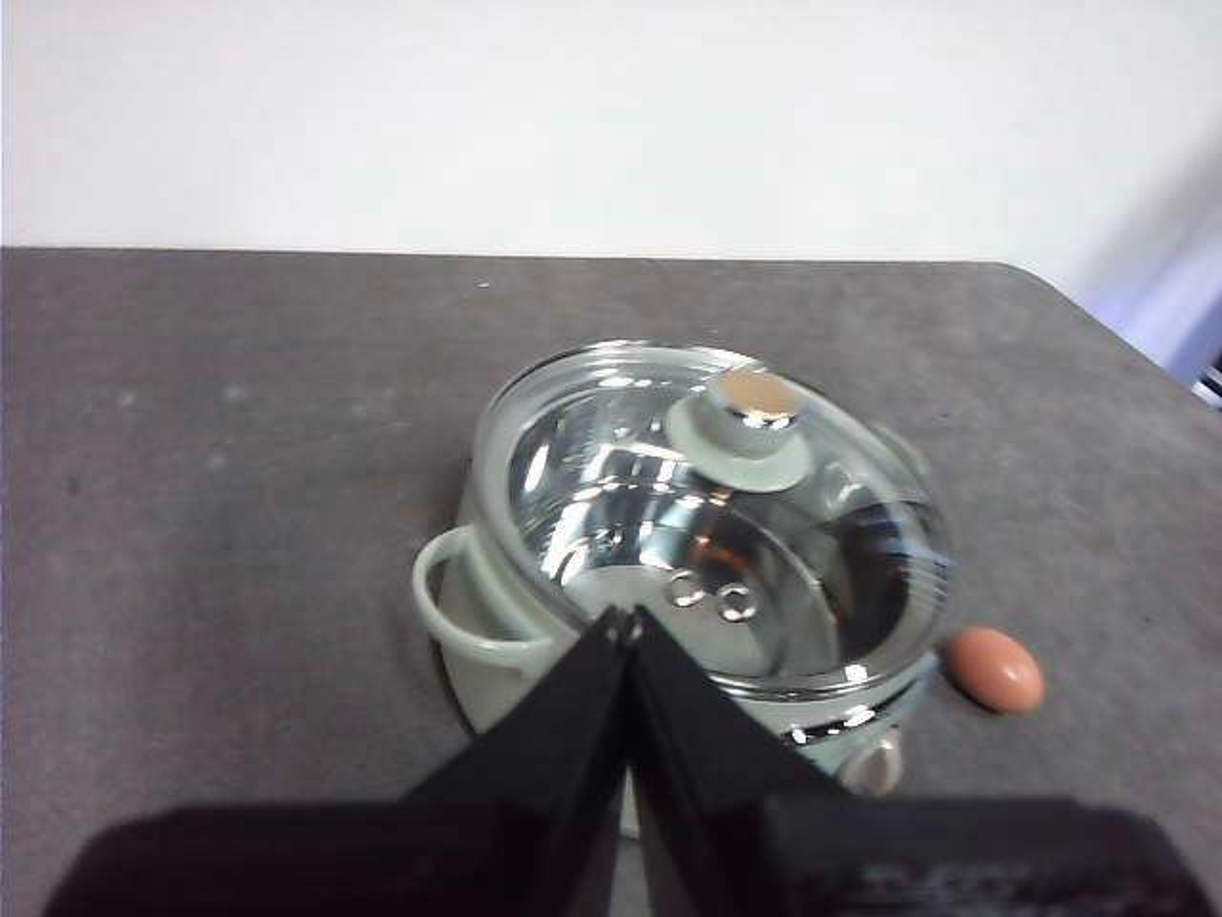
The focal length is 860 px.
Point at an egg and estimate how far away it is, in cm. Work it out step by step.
Position in the image: (995, 669)
Edge pixels: (975, 697), (1016, 642)
Span in pixels = √((1016 - 975)² + (697 - 642)²) = 69 px
Physical span ≈ 4.3 cm
Distance from the camera = focal length × physical span / span in pixels = 860 × 4.3 / 69 = 53.6 cm
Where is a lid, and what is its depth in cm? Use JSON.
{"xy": [600, 434], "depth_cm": 48.7}
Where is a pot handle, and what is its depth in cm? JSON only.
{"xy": [527, 658], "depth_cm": 34.4}
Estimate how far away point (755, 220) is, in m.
0.952
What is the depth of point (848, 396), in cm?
78.9
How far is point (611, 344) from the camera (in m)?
0.480
